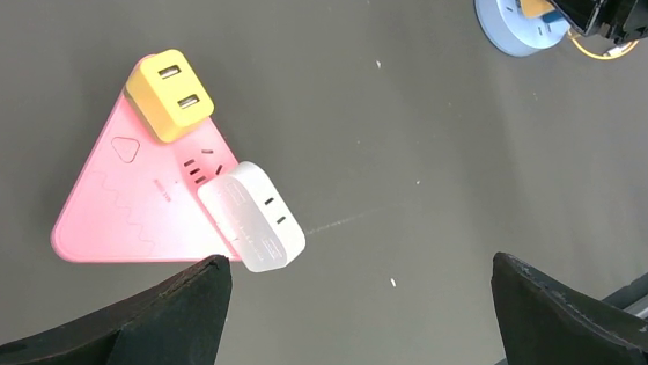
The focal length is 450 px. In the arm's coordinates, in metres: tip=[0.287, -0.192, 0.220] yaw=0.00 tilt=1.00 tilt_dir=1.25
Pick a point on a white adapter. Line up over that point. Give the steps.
White adapter: pixel (241, 199)
Going straight down, the gripper lands at: (263, 250)
Offset right in the picture ≈ -0.015 m
Offset up in the picture ≈ 0.029 m
Picture right, in the arm's axes = (cos(yaw), sin(yaw)) = (cos(0.00), sin(0.00)) = (1.000, 0.000)
Picture up, in the arm's axes = (-sin(yaw), cos(yaw)) = (0.000, 1.000)
Move = offset right × picture right + offset up × picture up = -0.015 × (1.000, 0.000) + 0.029 × (0.000, 1.000) = (-0.015, 0.029) m
Goal = tip + move = (0.287, -0.192) + (-0.015, 0.029) = (0.272, -0.163) m
Length of the move = √((-0.015)² + 0.029²) = 0.033 m
Already lined up (within 0.02 m)? 0.033 ≥ 0.02, so no
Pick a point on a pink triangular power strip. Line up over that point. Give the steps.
Pink triangular power strip: pixel (133, 209)
Going straight down, the gripper lands at: (263, 250)
Offset right in the picture ≈ -0.070 m
Offset up in the picture ≈ 0.024 m
Picture right, in the arm's axes = (cos(yaw), sin(yaw)) = (cos(0.00), sin(0.00)) = (1.000, 0.000)
Picture up, in the arm's axes = (-sin(yaw), cos(yaw)) = (0.000, 1.000)
Move = offset right × picture right + offset up × picture up = -0.070 × (1.000, 0.000) + 0.024 × (0.000, 1.000) = (-0.070, 0.024) m
Goal = tip + move = (0.287, -0.192) + (-0.070, 0.024) = (0.217, -0.168) m
Length of the move = √((-0.070)² + 0.024²) = 0.074 m
Already lined up (within 0.02 m)? 0.074 ≥ 0.02, so no
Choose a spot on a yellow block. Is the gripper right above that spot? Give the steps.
Yellow block: pixel (534, 6)
Going straight down, the gripper lands at: (263, 250)
Offset right in the picture ≈ 0.239 m
Offset up in the picture ≈ 0.206 m
Picture right, in the arm's axes = (cos(yaw), sin(yaw)) = (cos(0.00), sin(0.00)) = (1.000, 0.000)
Picture up, in the arm's axes = (-sin(yaw), cos(yaw)) = (0.000, 1.000)
Move = offset right × picture right + offset up × picture up = 0.239 × (1.000, 0.000) + 0.206 × (0.000, 1.000) = (0.239, 0.206) m
Goal = tip + move = (0.287, -0.192) + (0.239, 0.206) = (0.526, 0.014) m
Length of the move = √(0.239² + 0.206²) = 0.316 m
Lined up (within 0.02 m)? 0.316 ≥ 0.02, so no
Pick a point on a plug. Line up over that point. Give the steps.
Plug: pixel (163, 89)
Going straight down, the gripper lands at: (263, 250)
Offset right in the picture ≈ -0.057 m
Offset up in the picture ≈ 0.086 m
Picture right, in the arm's axes = (cos(yaw), sin(yaw)) = (cos(0.00), sin(0.00)) = (1.000, 0.000)
Picture up, in the arm's axes = (-sin(yaw), cos(yaw)) = (0.000, 1.000)
Move = offset right × picture right + offset up × picture up = -0.057 × (1.000, 0.000) + 0.086 × (0.000, 1.000) = (-0.057, 0.086) m
Goal = tip + move = (0.287, -0.192) + (-0.057, 0.086) = (0.230, -0.106) m
Length of the move = √((-0.057)² + 0.086²) = 0.103 m
Already lined up (within 0.02 m)? 0.103 ≥ 0.02, so no
